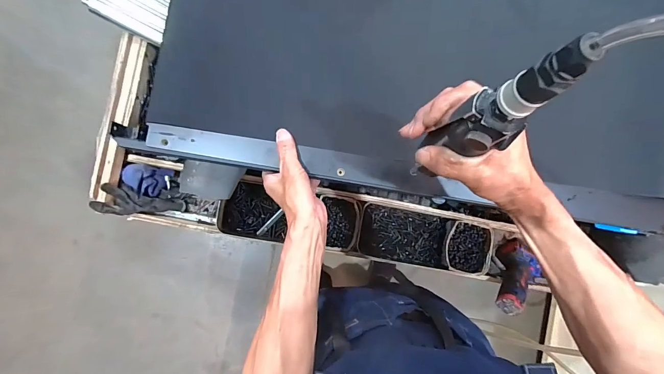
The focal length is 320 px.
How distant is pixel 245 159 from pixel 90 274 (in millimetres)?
1285

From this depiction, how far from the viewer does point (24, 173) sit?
3.625 ft

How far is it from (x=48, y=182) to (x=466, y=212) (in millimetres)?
1364

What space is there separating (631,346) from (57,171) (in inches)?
60.75

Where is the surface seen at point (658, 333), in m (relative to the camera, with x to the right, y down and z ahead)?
(0.286, 0.129, 0.285)

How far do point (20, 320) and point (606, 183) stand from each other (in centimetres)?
186.6

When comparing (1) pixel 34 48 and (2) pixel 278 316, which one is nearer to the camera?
(2) pixel 278 316

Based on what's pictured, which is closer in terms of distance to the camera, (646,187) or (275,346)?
(275,346)

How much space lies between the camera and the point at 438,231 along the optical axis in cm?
78.3

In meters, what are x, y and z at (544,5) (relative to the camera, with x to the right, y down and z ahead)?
(0.323, -0.276, 0.494)

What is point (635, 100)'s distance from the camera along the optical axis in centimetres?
49.3

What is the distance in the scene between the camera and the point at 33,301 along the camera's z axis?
1243 mm

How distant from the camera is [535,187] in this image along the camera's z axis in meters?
0.299

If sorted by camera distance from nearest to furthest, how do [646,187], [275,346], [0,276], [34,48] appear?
[275,346]
[646,187]
[0,276]
[34,48]

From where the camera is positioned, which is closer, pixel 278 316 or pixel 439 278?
pixel 278 316

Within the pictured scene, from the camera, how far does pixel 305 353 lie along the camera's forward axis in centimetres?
38.8

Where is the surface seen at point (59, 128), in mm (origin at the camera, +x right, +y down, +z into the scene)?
(-999, -214, 1189)

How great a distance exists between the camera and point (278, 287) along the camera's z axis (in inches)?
15.92

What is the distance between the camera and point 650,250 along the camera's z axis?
0.566 meters

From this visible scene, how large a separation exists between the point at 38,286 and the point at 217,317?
0.673 metres

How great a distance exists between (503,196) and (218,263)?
48.74 inches

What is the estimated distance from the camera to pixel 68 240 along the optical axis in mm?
1212

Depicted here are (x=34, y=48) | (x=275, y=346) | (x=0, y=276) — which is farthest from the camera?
(x=34, y=48)
